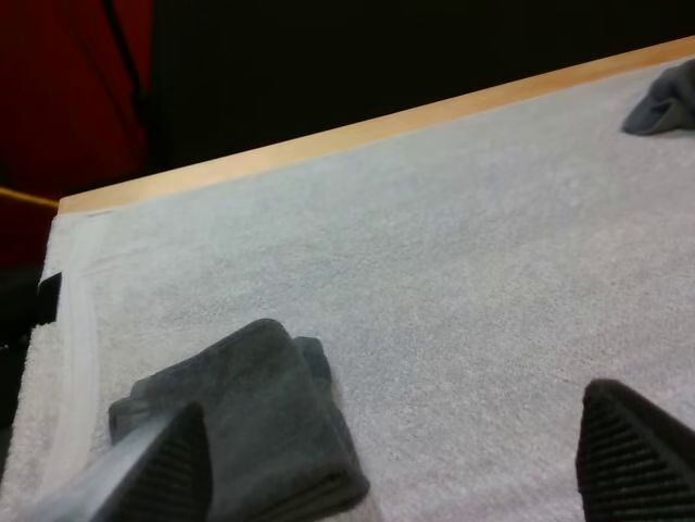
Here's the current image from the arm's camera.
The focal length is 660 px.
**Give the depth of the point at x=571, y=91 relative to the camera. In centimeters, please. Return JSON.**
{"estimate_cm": 77.6}

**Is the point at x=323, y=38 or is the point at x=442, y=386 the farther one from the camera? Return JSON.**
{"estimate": "point at x=323, y=38"}

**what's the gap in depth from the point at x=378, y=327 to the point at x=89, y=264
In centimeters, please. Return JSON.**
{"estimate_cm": 12.4}

